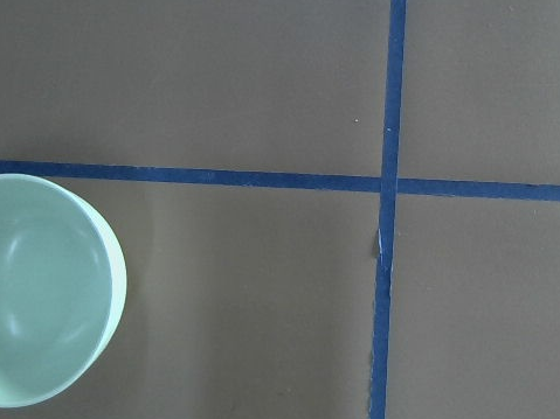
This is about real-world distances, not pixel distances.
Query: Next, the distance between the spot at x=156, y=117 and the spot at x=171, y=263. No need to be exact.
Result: 10 centimetres
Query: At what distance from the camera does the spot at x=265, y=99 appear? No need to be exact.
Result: 36 centimetres
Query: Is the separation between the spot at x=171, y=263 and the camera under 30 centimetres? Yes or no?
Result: No
